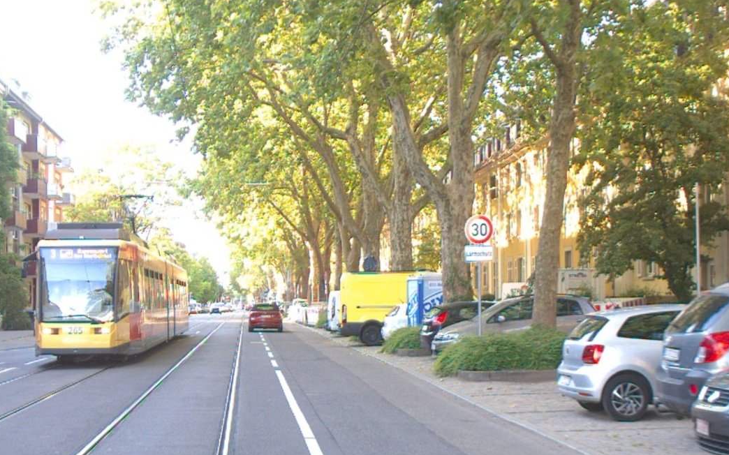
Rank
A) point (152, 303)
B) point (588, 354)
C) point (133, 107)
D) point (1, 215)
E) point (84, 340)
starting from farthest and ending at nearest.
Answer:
point (1, 215), point (133, 107), point (152, 303), point (84, 340), point (588, 354)

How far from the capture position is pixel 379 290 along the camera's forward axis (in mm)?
39930

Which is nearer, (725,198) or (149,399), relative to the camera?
(149,399)

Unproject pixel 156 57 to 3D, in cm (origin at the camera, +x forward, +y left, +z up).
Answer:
(4201, 775, 605)

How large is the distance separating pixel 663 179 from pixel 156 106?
1878cm

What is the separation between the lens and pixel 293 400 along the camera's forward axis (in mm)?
17317

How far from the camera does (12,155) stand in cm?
6781

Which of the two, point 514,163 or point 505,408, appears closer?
point 505,408

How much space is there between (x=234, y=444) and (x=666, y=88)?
2847 cm

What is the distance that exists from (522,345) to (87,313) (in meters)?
10.7

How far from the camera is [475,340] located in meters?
22.9

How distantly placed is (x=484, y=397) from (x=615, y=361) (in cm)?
404

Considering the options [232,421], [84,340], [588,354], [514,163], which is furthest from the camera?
[514,163]

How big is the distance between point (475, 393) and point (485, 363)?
2782 millimetres

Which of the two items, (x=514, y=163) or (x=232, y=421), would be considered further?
(x=514, y=163)

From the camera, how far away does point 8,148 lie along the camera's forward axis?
67.1 metres

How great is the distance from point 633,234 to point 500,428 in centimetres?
2619

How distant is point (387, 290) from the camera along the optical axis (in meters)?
40.0

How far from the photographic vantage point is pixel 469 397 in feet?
62.2

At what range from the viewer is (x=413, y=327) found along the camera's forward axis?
32995mm

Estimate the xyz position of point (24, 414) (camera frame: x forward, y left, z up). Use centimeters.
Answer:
(1534, 475, -248)

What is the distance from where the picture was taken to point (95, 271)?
27.2 meters

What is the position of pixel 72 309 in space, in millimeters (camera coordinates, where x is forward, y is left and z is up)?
(26808, 7055, -1889)
